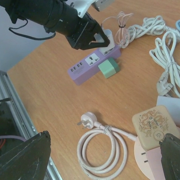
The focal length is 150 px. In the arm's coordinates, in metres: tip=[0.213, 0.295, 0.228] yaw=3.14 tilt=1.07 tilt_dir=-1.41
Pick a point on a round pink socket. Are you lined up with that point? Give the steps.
Round pink socket: at (141, 156)
Going straight down, the gripper lands at: (140, 171)
Error right in the image: about 0.008 m
Error up in the image: about 0.019 m
Image right, in the arm's axes = (cos(yaw), sin(yaw)) = (cos(3.14), sin(3.14)) = (-1.000, 0.002)
Image up, in the arm's axes = (-sin(yaw), cos(yaw)) = (-0.002, -1.000)
Move = error right * image right + error up * image up = 0.008 * (-1.000, 0.002) + 0.019 * (-0.002, -1.000) = (-0.008, -0.019) m
Goal = tip + move = (0.213, 0.295) + (-0.008, -0.019) = (0.205, 0.276) m
Length of the move = sqrt((-0.008)^2 + (-0.019)^2) = 0.021 m
Lined up (within 0.02 m)? 0.021 >= 0.02, so no
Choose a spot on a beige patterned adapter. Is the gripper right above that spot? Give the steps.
Beige patterned adapter: at (154, 125)
Going straight down, the gripper lands at: (140, 171)
Error right in the image: about 0.036 m
Error up in the image: about 0.051 m
Image right, in the arm's axes = (cos(yaw), sin(yaw)) = (cos(3.14), sin(3.14)) = (-1.000, 0.002)
Image up, in the arm's axes = (-sin(yaw), cos(yaw)) = (-0.002, -1.000)
Move = error right * image right + error up * image up = 0.036 * (-1.000, 0.002) + 0.051 * (-0.002, -1.000) = (-0.036, -0.051) m
Goal = tip + move = (0.213, 0.295) + (-0.036, -0.051) = (0.177, 0.244) m
Length of the move = sqrt((-0.036)^2 + (-0.051)^2) = 0.062 m
Lined up (within 0.02 m)? 0.062 >= 0.02, so no
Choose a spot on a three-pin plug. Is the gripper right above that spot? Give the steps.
Three-pin plug: at (86, 120)
Going straight down, the gripper lands at: (140, 171)
Error right in the image: about -0.101 m
Error up in the image: about 0.099 m
Image right, in the arm's axes = (cos(yaw), sin(yaw)) = (cos(3.14), sin(3.14)) = (-1.000, 0.002)
Image up, in the arm's axes = (-sin(yaw), cos(yaw)) = (-0.002, -1.000)
Move = error right * image right + error up * image up = -0.101 * (-1.000, 0.002) + 0.099 * (-0.002, -1.000) = (0.101, -0.099) m
Goal = tip + move = (0.213, 0.295) + (0.101, -0.099) = (0.314, 0.196) m
Length of the move = sqrt(0.101^2 + (-0.099)^2) = 0.141 m
Lined up (within 0.02 m)? 0.141 >= 0.02, so no
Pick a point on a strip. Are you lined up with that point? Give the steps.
Strip: at (89, 65)
Going straight down, the gripper lands at: (140, 171)
Error right in the image: about -0.101 m
Error up in the image: about 0.251 m
Image right, in the arm's axes = (cos(yaw), sin(yaw)) = (cos(3.14), sin(3.14)) = (-1.000, 0.002)
Image up, in the arm's axes = (-sin(yaw), cos(yaw)) = (-0.002, -1.000)
Move = error right * image right + error up * image up = -0.101 * (-1.000, 0.002) + 0.251 * (-0.002, -1.000) = (0.100, -0.251) m
Goal = tip + move = (0.213, 0.295) + (0.100, -0.251) = (0.313, 0.044) m
Length of the move = sqrt(0.100^2 + (-0.251)^2) = 0.270 m
Lined up (within 0.02 m)? 0.270 >= 0.02, so no
